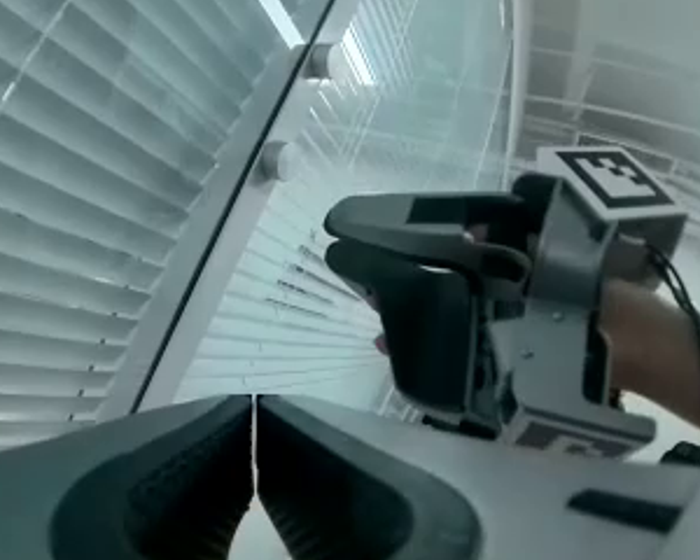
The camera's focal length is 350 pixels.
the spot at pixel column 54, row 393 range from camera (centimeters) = 19.4
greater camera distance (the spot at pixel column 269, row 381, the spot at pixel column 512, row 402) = spot at pixel column 269, row 381
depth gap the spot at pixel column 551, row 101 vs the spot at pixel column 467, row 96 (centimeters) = 231.3
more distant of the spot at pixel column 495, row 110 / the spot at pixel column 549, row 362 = spot at pixel column 495, row 110
